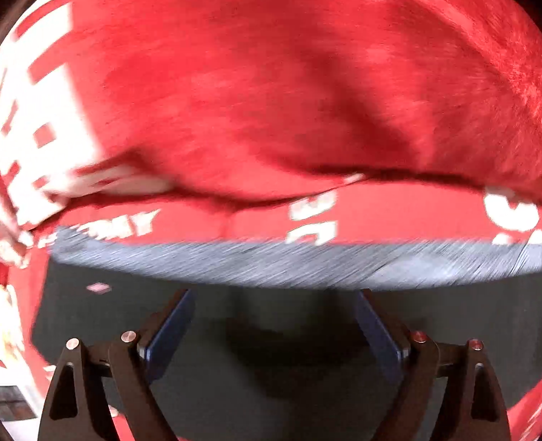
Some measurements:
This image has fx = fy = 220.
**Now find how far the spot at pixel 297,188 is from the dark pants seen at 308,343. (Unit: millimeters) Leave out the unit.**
120

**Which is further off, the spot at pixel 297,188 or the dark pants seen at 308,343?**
spot at pixel 297,188

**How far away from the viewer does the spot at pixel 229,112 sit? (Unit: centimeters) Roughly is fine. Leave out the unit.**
12

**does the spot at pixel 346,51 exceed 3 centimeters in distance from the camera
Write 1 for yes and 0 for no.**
1

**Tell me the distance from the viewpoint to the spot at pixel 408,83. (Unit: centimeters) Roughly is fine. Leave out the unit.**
8

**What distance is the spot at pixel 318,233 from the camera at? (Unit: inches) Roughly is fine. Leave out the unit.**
7

